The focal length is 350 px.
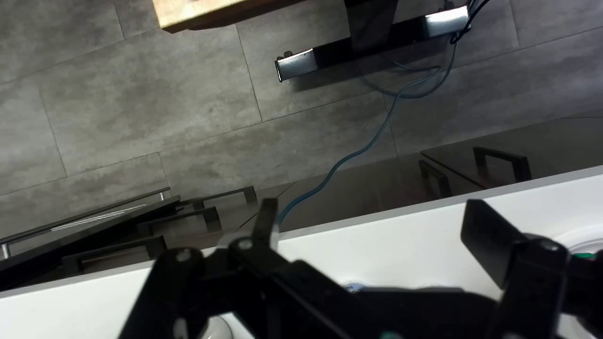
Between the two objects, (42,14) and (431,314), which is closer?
(431,314)

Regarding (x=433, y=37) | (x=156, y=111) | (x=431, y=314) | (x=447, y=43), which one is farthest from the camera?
(x=156, y=111)

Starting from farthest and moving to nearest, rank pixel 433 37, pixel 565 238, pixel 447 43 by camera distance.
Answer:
pixel 447 43
pixel 433 37
pixel 565 238

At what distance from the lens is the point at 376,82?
117.0cm

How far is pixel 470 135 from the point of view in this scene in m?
1.124

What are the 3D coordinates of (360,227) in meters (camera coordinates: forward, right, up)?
(0.425, 0.069, -0.069)

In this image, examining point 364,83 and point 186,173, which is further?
point 186,173

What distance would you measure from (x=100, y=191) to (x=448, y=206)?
152.8 cm

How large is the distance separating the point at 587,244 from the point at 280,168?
1.016 metres

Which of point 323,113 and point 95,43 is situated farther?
point 95,43

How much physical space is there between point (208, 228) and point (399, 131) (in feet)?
2.355

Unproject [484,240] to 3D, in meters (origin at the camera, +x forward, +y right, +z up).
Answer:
(0.139, 0.073, -0.028)

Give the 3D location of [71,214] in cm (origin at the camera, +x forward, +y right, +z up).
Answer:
(155.9, -104.5, -19.7)

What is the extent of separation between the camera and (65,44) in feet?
4.723

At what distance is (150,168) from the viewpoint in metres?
1.439

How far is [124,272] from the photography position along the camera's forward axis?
0.501m

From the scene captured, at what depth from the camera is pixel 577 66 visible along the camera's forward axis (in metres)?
1.032

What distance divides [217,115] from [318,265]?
1014 millimetres

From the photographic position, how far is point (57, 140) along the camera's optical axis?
1.515 metres

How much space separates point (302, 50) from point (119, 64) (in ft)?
2.491

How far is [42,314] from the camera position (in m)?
0.538

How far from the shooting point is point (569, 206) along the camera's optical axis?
1.244 ft

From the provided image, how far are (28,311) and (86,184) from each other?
3.664 ft
